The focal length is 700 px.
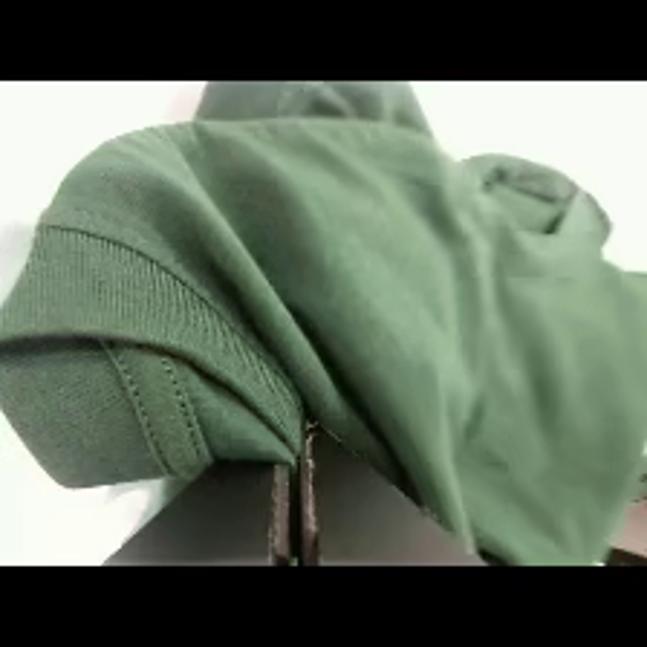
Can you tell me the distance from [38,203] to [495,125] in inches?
8.44

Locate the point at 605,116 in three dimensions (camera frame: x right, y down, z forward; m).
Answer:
(0.169, -0.121, 0.386)

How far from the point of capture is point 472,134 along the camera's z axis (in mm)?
302

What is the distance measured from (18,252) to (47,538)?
0.084m

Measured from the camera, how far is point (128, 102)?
189 millimetres

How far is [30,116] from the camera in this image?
0.566 ft

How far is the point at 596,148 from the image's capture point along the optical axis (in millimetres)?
386

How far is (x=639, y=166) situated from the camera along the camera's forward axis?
43.0cm

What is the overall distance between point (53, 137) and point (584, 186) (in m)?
0.302

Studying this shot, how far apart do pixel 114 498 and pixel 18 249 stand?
0.270 ft

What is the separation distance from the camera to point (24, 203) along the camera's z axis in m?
0.176

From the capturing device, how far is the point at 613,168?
1.332 ft

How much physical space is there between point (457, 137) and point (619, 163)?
16.7cm

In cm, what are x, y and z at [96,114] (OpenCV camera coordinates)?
(-5.4, -5.9, 18.4)

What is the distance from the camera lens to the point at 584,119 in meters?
0.370

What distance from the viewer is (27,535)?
0.645 feet

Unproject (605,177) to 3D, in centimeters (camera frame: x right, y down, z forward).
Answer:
(17.5, -9.1, 40.0)
